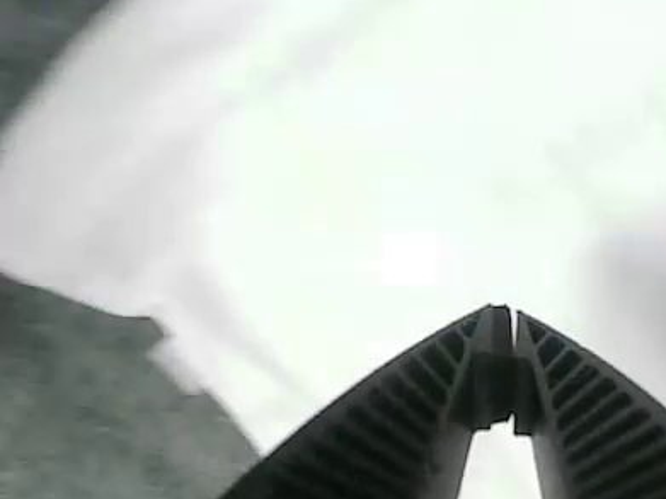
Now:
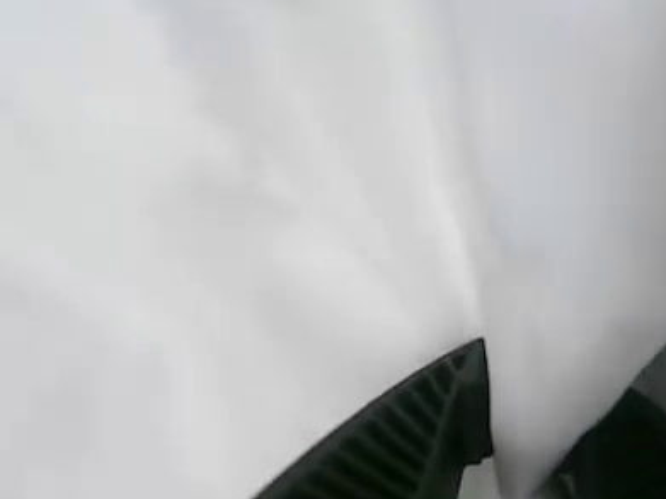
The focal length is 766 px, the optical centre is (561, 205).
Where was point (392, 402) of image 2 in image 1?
on the gripper
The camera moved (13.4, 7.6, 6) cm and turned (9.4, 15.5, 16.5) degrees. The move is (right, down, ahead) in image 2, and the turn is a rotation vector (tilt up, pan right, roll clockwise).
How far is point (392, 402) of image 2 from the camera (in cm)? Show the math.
Match in image 1: it moves with the camera, so can't triangulate
Depth by eye ≈ 10.5 cm
